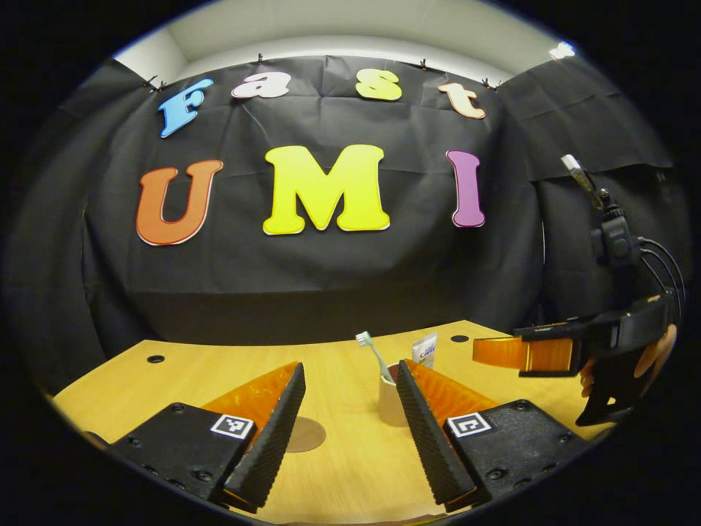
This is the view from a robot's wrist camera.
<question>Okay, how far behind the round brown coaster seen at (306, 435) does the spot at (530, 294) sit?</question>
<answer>by 47.7 cm</answer>
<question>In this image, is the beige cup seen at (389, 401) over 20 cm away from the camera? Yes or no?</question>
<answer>yes</answer>
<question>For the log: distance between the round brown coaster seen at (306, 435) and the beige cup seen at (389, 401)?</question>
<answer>Estimated: 13.3 cm.</answer>
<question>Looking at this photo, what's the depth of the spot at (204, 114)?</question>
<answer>About 54.6 cm from the camera.</answer>
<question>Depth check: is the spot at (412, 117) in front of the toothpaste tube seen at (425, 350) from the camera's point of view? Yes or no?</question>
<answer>no</answer>
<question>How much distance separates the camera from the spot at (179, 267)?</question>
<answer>51.2 cm or so.</answer>
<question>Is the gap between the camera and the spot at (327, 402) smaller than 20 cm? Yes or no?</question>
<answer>no</answer>
